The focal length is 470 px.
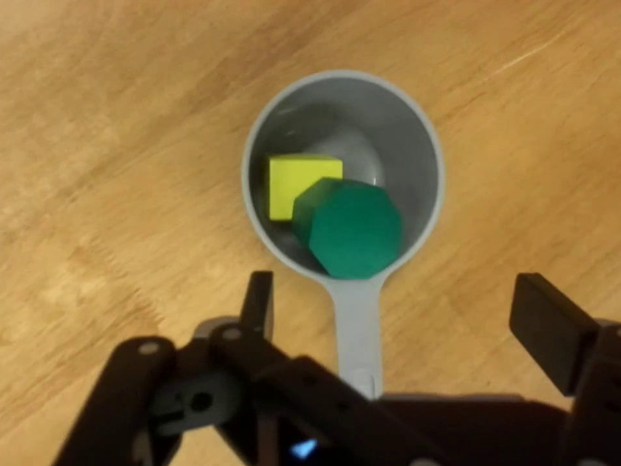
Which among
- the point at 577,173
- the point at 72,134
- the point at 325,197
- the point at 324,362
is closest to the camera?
the point at 325,197

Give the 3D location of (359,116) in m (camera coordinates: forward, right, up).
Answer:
(0.228, 0.023, 0.056)

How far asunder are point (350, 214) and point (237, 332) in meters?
0.08

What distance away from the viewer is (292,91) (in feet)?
0.61

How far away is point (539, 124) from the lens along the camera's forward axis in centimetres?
27.7

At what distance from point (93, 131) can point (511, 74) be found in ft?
0.74

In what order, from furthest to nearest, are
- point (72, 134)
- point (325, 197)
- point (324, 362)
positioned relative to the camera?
1. point (324, 362)
2. point (72, 134)
3. point (325, 197)

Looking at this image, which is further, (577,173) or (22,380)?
(577,173)

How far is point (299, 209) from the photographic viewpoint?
0.20m

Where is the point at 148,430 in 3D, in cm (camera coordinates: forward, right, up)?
(8.7, -3.0, -3.6)

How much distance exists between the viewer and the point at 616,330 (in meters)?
0.12

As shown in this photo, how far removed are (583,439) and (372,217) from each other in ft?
0.38

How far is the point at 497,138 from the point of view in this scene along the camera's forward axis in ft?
0.89

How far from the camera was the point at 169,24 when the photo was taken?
0.23 m

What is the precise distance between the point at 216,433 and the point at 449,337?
0.14 metres

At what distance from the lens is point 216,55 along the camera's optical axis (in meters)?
0.24

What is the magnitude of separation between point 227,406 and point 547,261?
0.23 metres

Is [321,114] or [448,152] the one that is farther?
[448,152]

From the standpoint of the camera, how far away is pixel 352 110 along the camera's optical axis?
0.23m

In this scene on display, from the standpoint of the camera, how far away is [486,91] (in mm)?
269

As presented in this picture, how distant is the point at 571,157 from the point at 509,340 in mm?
114

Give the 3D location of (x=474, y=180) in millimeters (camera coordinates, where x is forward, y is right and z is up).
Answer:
(270, 93, 29)

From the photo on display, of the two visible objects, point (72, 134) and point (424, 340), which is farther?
point (424, 340)
